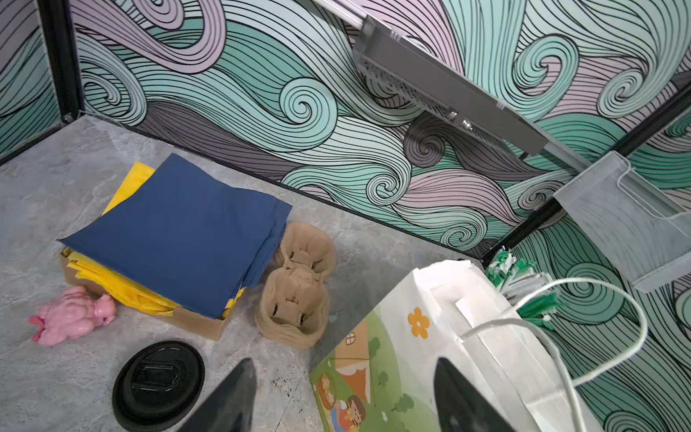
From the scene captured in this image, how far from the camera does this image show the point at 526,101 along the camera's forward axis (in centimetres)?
60.9

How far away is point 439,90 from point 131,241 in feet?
1.655

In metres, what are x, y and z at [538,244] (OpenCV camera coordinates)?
(0.600, 0.084, 0.815)

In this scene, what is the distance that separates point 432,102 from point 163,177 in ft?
1.517

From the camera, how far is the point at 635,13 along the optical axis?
510 mm

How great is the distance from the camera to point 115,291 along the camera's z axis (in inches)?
12.41

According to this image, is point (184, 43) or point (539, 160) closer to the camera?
point (184, 43)

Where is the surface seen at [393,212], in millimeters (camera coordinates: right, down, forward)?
(147, -8, 813)

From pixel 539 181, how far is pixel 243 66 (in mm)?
824

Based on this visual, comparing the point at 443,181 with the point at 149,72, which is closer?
the point at 149,72

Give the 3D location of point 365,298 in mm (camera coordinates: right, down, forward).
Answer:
(42, 164, 556)

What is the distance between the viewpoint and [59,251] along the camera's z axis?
1.185 feet

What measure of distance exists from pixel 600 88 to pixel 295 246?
2.472 ft

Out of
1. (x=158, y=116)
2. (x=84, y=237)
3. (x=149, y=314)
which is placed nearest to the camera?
(x=84, y=237)

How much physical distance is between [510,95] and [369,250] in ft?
1.534

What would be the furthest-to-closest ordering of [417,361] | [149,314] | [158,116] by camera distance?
[158,116]
[149,314]
[417,361]

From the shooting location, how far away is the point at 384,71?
0.415 meters

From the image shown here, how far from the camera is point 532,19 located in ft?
1.678

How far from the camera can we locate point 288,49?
53.1cm

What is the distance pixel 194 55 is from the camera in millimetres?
527

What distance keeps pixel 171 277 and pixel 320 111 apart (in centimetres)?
43.6

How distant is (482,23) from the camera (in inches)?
20.23

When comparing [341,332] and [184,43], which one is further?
[184,43]
